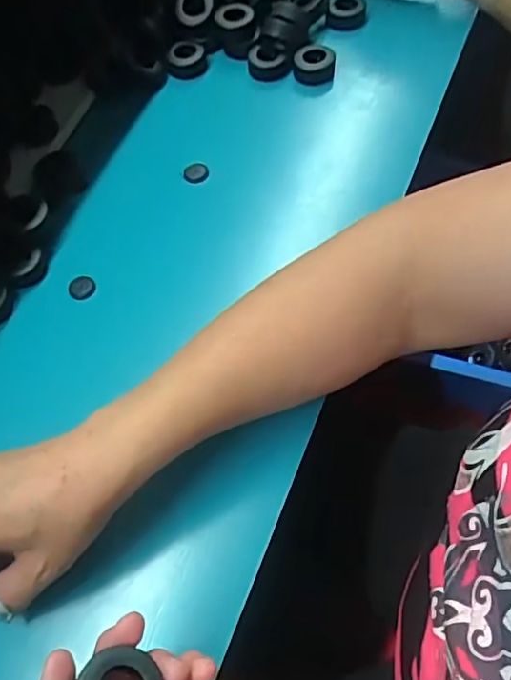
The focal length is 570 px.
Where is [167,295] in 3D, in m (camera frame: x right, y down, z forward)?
(-0.076, -0.033, 0.498)

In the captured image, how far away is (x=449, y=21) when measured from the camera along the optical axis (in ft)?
2.172

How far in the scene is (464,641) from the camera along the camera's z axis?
27.0cm

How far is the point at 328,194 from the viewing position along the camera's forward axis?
519mm

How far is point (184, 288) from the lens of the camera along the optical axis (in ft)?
1.638

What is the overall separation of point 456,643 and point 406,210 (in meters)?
0.224

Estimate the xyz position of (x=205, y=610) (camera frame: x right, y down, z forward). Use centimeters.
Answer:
(-3.0, 16.4, 32.3)

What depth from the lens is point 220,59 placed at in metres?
0.627

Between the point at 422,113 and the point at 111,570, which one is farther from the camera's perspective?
the point at 422,113

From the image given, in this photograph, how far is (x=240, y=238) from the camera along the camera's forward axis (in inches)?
20.04

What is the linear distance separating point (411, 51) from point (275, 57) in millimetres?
143

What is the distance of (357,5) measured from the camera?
2.109 feet

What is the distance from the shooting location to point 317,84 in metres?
0.585

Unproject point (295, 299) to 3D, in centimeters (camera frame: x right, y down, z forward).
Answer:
(2.0, -1.9, 31.3)

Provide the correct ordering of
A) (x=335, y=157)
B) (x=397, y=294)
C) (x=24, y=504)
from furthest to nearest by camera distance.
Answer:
(x=335, y=157) → (x=397, y=294) → (x=24, y=504)

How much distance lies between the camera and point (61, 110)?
0.579m

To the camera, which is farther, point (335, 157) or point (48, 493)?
point (335, 157)

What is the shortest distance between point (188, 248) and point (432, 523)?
1.076 ft

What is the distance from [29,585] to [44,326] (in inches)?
9.44

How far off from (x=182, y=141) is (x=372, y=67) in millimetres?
209

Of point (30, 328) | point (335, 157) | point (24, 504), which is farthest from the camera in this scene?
point (335, 157)

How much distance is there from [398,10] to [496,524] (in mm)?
583
